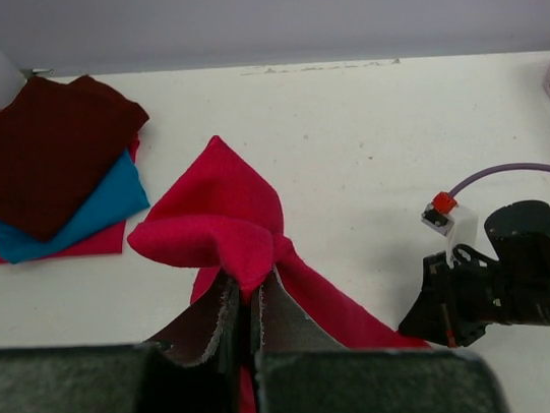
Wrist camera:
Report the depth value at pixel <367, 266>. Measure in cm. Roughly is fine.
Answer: about 55 centimeters
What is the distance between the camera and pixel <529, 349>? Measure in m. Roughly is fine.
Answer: about 0.51 meters
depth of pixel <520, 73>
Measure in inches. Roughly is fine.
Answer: about 28 inches
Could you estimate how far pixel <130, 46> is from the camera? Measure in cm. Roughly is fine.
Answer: about 68 centimeters
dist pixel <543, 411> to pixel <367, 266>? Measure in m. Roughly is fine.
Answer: about 0.27 meters
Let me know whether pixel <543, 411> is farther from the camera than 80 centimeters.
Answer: no
